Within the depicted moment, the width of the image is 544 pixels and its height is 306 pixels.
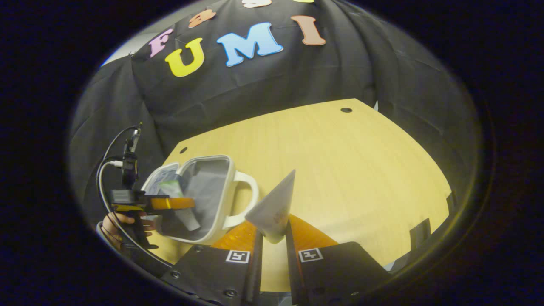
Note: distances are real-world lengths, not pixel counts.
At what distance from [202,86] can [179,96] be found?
0.206m

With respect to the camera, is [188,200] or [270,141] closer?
[188,200]

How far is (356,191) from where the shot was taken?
257 millimetres

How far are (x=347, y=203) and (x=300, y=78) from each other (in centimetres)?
72.1

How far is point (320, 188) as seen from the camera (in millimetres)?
294

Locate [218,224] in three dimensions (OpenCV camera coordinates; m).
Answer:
(-0.103, 0.143, 0.209)

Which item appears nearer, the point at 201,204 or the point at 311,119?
the point at 201,204

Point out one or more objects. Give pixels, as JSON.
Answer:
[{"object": "grey tube", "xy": [273, 208]}]

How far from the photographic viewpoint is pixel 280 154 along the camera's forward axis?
41.9 centimetres

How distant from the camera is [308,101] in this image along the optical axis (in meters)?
0.726

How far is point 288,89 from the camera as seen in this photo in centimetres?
67.7

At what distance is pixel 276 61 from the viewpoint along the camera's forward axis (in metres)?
0.562

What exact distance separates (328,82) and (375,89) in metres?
0.335

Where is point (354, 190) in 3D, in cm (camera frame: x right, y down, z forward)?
(18.6, 8.7, 26.1)

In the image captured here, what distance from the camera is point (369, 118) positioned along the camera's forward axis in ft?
1.461

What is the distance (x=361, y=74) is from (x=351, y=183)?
0.787 meters

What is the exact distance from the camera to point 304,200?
0.923ft

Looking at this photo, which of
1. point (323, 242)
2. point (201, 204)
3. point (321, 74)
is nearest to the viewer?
point (323, 242)
